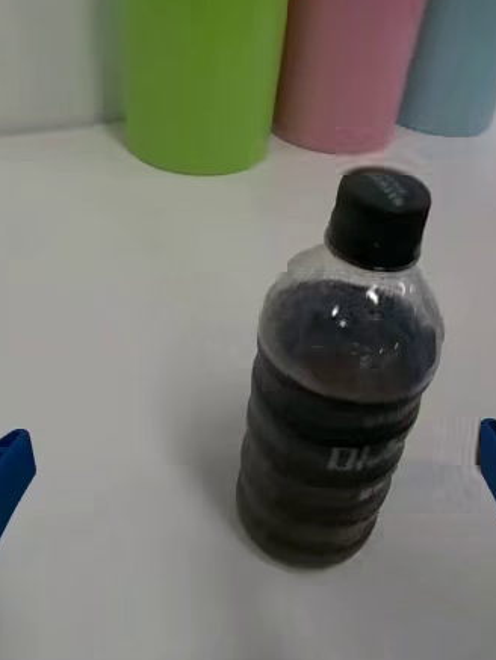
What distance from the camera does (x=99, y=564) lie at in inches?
10.84

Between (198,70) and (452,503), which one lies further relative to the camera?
(198,70)

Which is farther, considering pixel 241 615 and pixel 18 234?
pixel 18 234

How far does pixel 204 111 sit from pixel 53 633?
41.8cm

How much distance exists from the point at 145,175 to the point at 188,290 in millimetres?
184

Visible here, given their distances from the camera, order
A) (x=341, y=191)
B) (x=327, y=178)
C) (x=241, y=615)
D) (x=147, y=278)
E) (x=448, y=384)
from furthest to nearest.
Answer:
(x=327, y=178), (x=147, y=278), (x=448, y=384), (x=241, y=615), (x=341, y=191)

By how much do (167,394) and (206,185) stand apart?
0.266 m

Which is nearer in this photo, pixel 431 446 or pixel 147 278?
pixel 431 446

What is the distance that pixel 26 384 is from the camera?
34.7 cm

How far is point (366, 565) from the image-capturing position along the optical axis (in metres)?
0.285

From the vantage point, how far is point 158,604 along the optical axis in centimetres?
26.5

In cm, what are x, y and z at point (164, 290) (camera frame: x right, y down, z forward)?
(-5.9, -2.9, 42.2)

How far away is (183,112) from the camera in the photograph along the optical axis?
0.521 m

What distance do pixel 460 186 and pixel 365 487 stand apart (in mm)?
436

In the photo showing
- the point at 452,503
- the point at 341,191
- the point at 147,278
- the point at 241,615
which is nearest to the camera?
the point at 341,191

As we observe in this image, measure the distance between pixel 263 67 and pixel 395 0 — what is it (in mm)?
142

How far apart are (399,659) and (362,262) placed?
17.5 cm

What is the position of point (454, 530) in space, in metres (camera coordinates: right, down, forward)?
(0.102, 0.099, 0.301)

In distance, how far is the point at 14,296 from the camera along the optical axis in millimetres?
405

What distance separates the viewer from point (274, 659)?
253mm

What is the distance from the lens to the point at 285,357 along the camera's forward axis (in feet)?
0.682

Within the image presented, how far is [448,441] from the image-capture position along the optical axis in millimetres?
340

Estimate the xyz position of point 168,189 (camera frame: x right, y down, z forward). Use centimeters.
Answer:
(-7.3, -13.0, 53.7)
